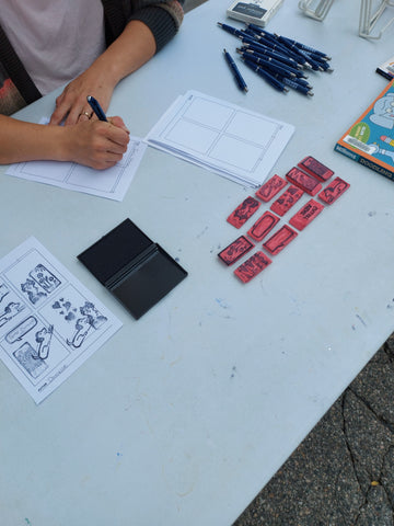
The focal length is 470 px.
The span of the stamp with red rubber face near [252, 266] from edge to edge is 2.8 cm.
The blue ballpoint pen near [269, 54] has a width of 1.3 cm.
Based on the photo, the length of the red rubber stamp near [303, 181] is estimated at 6.4 cm.
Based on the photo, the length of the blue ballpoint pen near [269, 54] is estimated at 14.4 cm.
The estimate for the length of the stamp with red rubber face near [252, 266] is 6.0 cm.
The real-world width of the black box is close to 11.0 cm.
